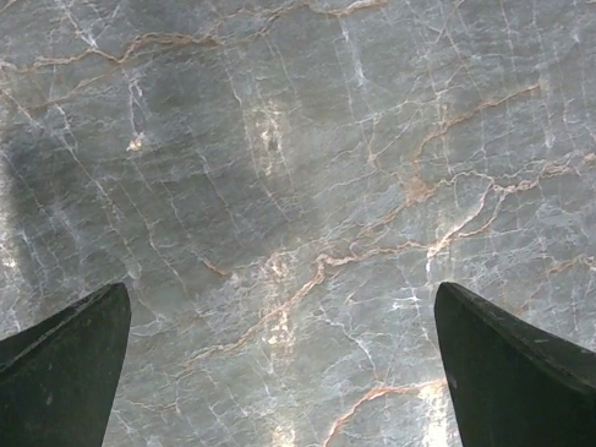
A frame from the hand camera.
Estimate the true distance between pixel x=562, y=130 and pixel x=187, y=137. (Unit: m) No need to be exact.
About 0.16 metres, straight-line.
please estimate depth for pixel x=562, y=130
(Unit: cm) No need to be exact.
23 centimetres, roughly.
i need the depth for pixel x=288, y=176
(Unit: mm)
Roughly 189 millimetres from the viewpoint.
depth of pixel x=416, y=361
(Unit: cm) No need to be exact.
Approximately 23 centimetres.
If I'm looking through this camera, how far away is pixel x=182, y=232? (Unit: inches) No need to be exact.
7 inches.
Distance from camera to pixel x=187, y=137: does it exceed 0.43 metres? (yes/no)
No.
